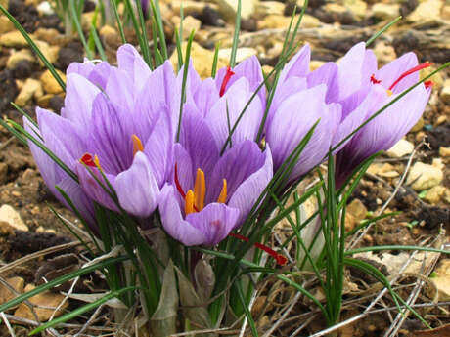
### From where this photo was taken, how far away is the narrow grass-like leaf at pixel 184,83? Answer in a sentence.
I'd say 0.256 metres.

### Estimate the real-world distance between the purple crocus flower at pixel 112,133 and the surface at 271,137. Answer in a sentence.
The distance is about 0.049 metres.

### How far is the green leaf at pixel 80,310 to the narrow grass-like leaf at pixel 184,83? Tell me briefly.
About 0.073 metres.

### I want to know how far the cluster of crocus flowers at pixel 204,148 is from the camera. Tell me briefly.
Depth: 0.265 metres.

